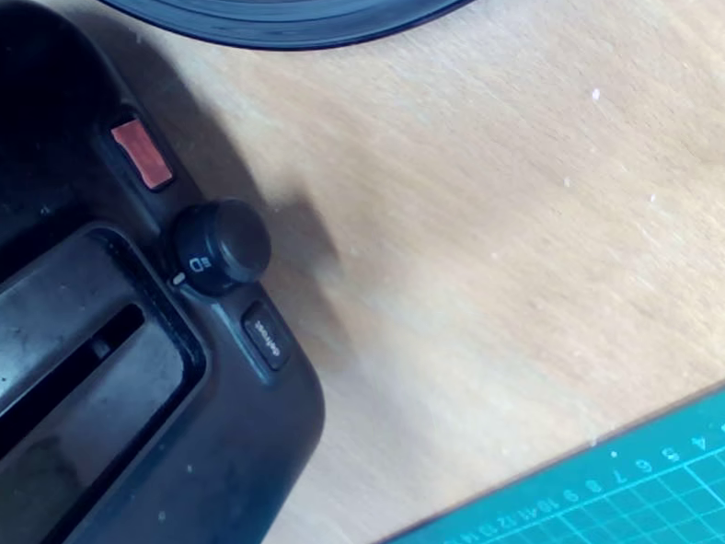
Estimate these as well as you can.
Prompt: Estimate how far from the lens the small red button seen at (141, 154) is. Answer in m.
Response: roughly 0.261 m

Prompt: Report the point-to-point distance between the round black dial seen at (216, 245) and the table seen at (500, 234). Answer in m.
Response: roughly 0.117 m

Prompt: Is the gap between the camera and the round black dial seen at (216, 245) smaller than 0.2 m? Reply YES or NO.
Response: NO

